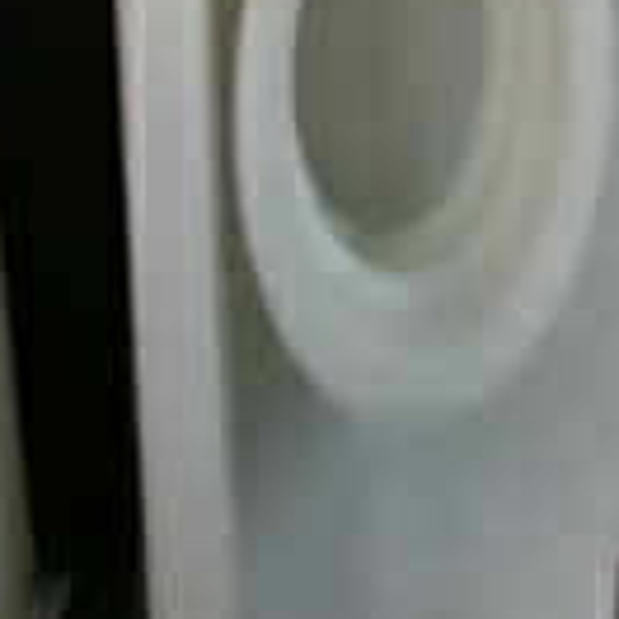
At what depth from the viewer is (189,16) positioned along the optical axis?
6.1cm

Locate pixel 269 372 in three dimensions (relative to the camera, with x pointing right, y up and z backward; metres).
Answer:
(-0.005, -0.004, -0.091)

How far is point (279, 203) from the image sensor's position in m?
0.06

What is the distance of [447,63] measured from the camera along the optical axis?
0.09 m

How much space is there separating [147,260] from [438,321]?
2.6 centimetres

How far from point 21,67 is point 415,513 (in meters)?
0.06

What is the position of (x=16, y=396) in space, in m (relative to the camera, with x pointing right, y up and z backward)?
(-0.032, -0.005, -0.082)

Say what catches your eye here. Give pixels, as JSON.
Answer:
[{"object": "socket ring", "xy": [419, 157]}]

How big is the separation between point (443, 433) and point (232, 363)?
2.7cm

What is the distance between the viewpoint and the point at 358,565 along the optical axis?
97mm

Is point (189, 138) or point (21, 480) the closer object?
point (189, 138)

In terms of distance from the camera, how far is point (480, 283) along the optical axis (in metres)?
0.07

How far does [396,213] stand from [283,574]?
3.0 centimetres

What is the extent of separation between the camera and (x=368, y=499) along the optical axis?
0.313ft

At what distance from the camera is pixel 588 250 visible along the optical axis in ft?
0.30

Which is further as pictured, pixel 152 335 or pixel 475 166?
pixel 475 166

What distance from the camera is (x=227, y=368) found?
9.0 cm
